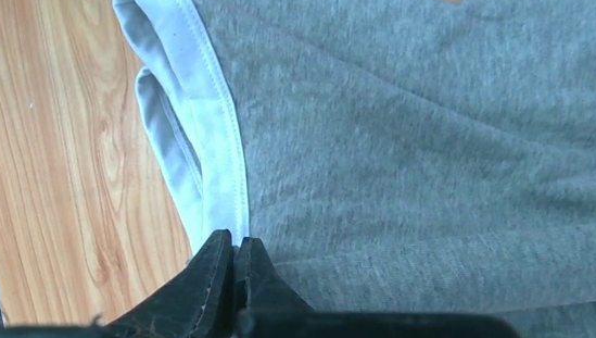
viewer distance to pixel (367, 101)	18.9 cm.
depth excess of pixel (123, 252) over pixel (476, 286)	5.6 cm.
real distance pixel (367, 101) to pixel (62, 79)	15.5 cm.
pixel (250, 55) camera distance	18.2 cm.
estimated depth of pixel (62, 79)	23.0 cm.
